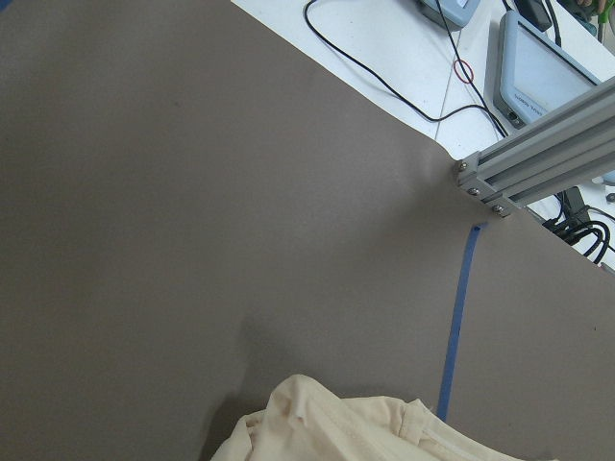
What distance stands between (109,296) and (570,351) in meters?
0.420

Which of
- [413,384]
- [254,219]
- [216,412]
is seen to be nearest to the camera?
[216,412]

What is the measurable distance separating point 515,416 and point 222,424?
254 millimetres

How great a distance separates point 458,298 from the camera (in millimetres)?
385

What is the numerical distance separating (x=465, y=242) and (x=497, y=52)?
19.61 inches

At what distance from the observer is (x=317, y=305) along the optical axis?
317 millimetres

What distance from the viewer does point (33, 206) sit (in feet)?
0.820

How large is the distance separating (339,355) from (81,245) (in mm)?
181

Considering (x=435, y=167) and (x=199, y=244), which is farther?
(x=435, y=167)

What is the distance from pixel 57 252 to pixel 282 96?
0.666ft

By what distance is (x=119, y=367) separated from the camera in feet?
0.806

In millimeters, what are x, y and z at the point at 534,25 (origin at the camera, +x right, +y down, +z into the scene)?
(432, -396, 848)

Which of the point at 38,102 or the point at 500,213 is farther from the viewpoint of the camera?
the point at 500,213

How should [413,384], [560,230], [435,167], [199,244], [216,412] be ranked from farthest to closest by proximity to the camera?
[560,230] > [435,167] > [413,384] > [199,244] > [216,412]

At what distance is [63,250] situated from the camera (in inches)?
9.86

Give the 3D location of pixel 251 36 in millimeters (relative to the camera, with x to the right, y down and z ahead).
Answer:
(-46, -160, 364)

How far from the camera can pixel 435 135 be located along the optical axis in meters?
0.606

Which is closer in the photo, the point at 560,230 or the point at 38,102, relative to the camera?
the point at 38,102

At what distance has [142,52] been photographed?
1.024 feet

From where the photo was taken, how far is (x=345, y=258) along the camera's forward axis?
1.119 feet

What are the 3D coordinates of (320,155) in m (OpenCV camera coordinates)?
(0.010, -0.063, 0.361)

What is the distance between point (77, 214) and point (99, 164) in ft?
0.116

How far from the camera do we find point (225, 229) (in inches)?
11.87
